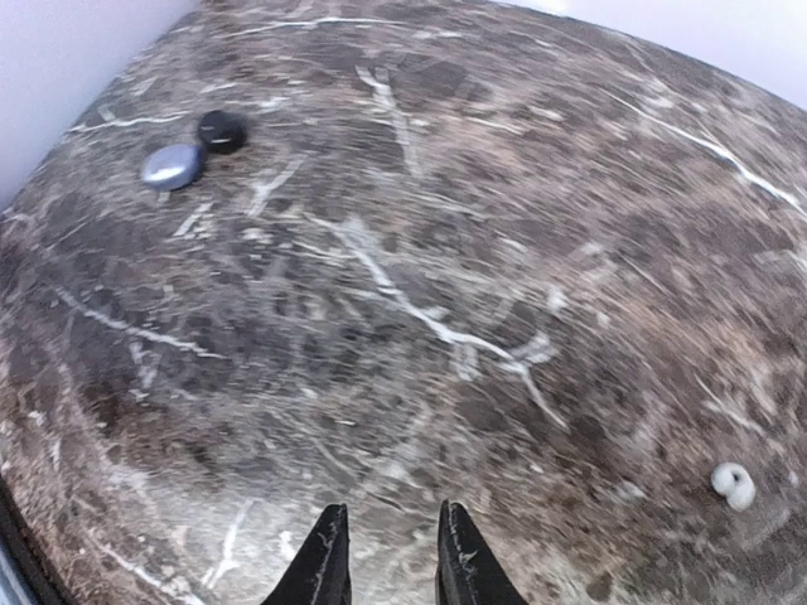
[INFO] end effector to the curved white earbud at (733,482) axial: 5.4 cm
[INFO] the curved white earbud at (733,482) lateral side: Right
